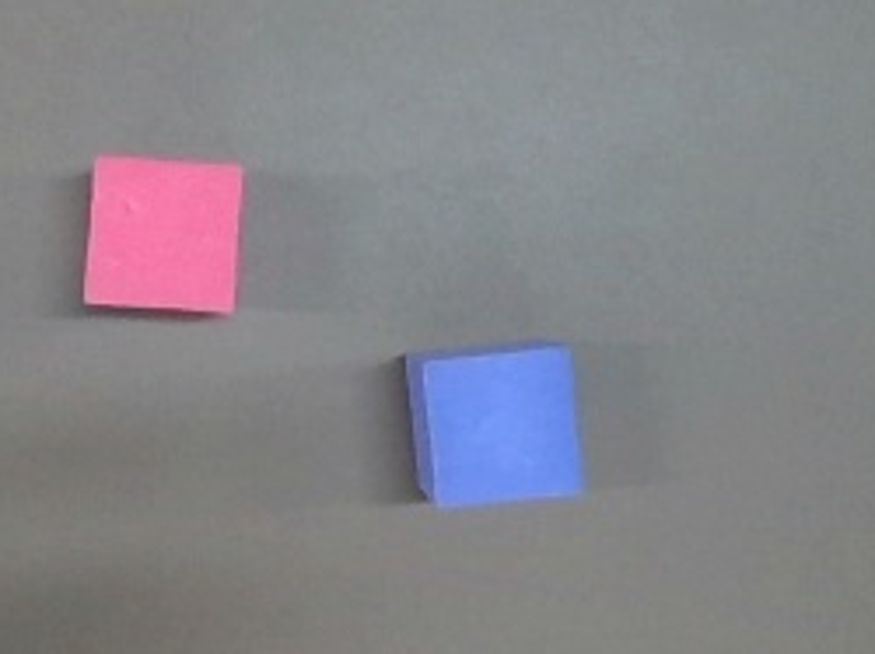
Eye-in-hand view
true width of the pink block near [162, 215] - 2.3 in
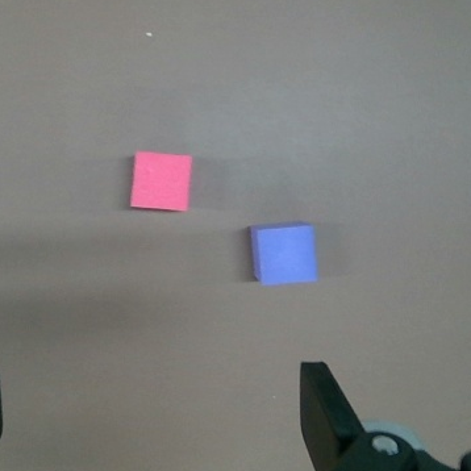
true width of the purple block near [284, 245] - 2.6 in
